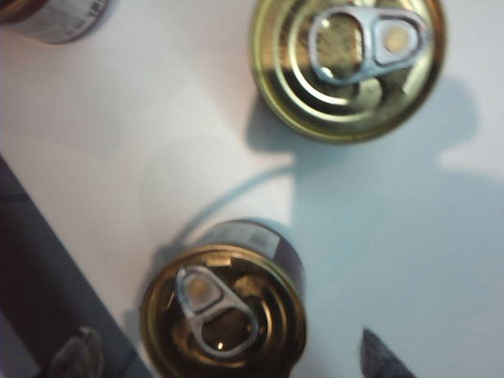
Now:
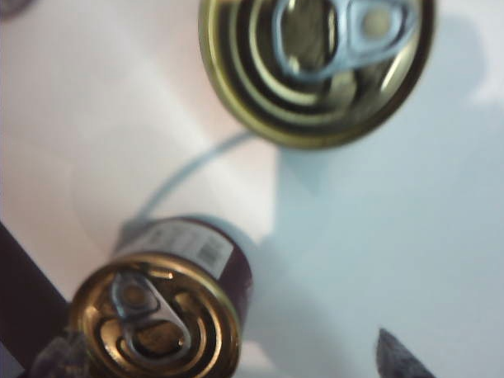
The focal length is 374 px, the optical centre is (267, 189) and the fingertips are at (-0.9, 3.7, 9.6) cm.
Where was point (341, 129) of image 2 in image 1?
[369, 127]
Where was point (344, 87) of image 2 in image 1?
[371, 92]
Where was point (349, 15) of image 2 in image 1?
[373, 32]
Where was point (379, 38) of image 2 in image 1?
[400, 50]
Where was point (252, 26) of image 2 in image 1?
[292, 41]
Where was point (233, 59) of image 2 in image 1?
[275, 68]
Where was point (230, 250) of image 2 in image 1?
[277, 239]
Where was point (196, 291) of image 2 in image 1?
[255, 273]
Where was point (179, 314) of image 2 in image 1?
[242, 299]
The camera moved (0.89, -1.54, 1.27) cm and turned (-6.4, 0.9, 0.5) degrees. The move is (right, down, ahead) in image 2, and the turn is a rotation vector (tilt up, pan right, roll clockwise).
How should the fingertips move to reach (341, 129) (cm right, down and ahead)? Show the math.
In image 1: (369, 127)
Lens distortion: small
Corrected for the turn = (369, 127) rotated by (6.4, -0.9, -0.5) degrees = (364, 83)
Disparity in y = 83 - 129 = -46 px
Pixels from centre = 83 - 189 = -106 px
Depth = (focal length * move down - pixels from centre * move ahead) / disparity = (374 * (-1.54) - (-106) * 1.27) / (-46) = (-575.96 - (-134.62)) / (-46) = -441.34 / (-46) = 9.6 cm
Right of the camera = (x - centre x) * depth / focal length = (341 - 267) * 9.6 / 374 = 1.9 cm
Down from the camera = (y - centre y) * depth / focal length = (129 - 189) * 9.6 / 374 = -1.5 cm
Offset = (right, down, depth) - fingertips = (1.9, -1.5, 9.6) - (-0.9, 3.7, 9.6) = (2.8, -5.2, 0.0) cm
Between the fingers? no
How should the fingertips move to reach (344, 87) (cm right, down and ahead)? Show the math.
In image 1: (371, 92)
Lens distortion: small
Corrected for the turn = (371, 92) rotated by (6.4, -0.9, -0.5) degrees = (367, 45)
Disparity in y = 45 - 87 = -42 px
Pixels from centre = 45 - 189 = -144 px
Depth = (focal length * move down - pixels from centre * move ahead) / disparity = (374 * (-1.54) - (-144) * 1.27) / (-42) = (-575.96 - (-182.88)) / (-42) = -393.08 / (-42) = 9.4 cm
Right of the camera = (x - centre x) * depth / focal length = (344 - 267) * 9.4 / 374 = 1.9 cm
Down from the camera = (y - centre y) * depth / focal length = (87 - 189) * 9.4 / 374 = -2.6 cm
Offset = (right, down, depth) - fingertips = (1.9, -2.6, 9.4) - (-0.9, 3.7, 9.6) = (2.8, -6.3, -0.2) cm
Between the fingers? no
